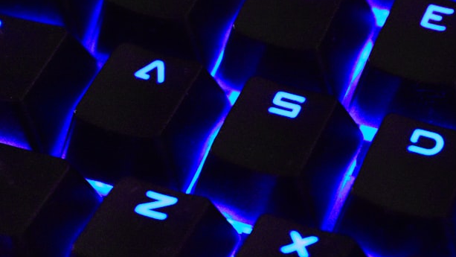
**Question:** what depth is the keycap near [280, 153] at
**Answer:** 217 mm

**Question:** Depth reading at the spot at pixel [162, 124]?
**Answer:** 220 mm

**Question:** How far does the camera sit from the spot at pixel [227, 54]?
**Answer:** 229 mm

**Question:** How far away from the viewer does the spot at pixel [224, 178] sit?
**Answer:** 220 mm

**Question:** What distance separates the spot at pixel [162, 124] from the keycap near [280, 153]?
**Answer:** 16 mm

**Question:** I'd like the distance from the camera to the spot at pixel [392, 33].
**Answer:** 223 mm

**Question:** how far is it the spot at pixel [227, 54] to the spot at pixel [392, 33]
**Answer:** 24 mm

